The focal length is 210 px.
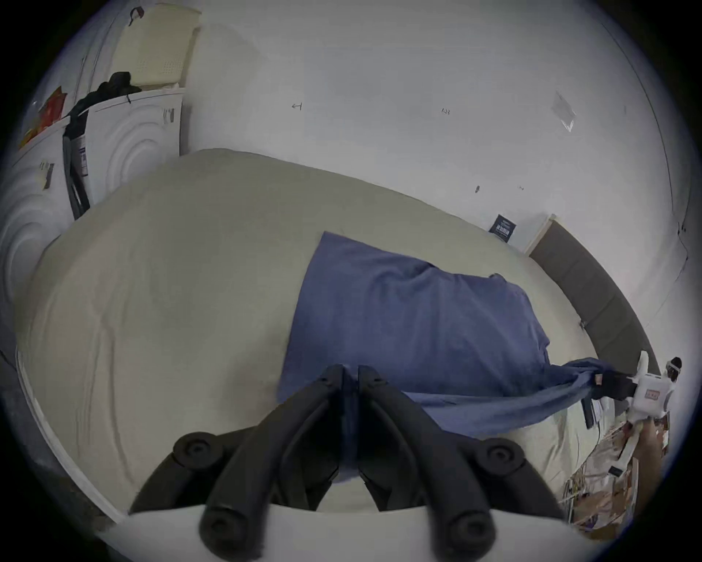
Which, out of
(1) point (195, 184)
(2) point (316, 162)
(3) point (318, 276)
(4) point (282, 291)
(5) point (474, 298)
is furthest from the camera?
(2) point (316, 162)

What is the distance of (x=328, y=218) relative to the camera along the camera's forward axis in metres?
0.495

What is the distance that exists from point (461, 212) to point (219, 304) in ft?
3.829

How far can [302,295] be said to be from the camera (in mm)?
296

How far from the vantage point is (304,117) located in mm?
735

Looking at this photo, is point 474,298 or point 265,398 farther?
point 474,298

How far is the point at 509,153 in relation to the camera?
2.419 feet

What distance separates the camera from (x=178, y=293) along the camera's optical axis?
0.748ft

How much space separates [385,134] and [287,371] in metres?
0.982

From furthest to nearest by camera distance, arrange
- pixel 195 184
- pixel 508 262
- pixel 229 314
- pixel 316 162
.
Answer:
1. pixel 316 162
2. pixel 508 262
3. pixel 195 184
4. pixel 229 314

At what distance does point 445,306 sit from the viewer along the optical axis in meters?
0.347

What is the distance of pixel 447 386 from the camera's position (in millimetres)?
249

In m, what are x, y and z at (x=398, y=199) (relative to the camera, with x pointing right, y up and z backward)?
(0.197, 0.346, -0.813)

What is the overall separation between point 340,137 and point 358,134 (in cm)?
8.3

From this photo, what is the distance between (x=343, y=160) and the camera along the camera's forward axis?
0.870 metres

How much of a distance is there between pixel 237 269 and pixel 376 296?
0.226 meters

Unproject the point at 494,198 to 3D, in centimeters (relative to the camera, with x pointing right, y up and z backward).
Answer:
(80.0, 46.9, -92.0)

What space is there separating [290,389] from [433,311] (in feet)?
0.836

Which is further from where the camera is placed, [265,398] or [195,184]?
[195,184]

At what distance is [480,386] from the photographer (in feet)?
0.836

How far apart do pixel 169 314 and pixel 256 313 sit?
0.412 feet

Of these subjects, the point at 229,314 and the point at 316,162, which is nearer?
the point at 229,314

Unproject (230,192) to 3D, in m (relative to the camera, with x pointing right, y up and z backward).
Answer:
(-0.328, 0.243, -0.466)
